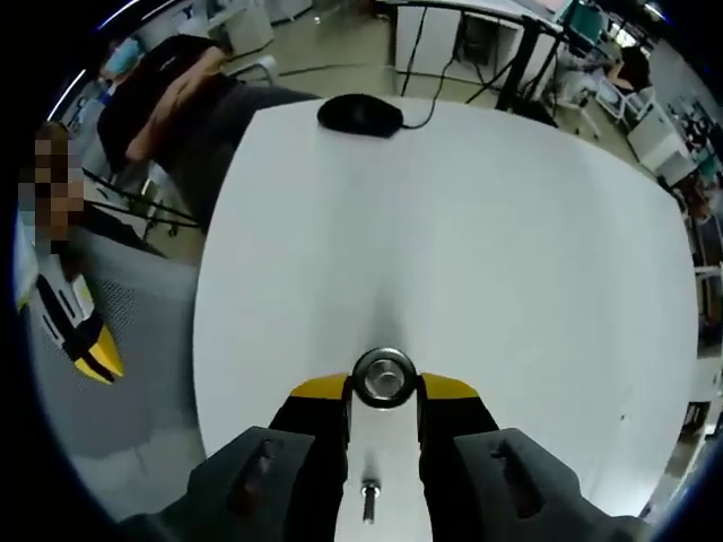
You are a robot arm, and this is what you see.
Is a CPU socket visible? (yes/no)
no

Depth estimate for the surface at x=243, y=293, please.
about 22.1 cm

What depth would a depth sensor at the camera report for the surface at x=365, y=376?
about 11.8 cm

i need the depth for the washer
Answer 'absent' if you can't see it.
about 11.8 cm

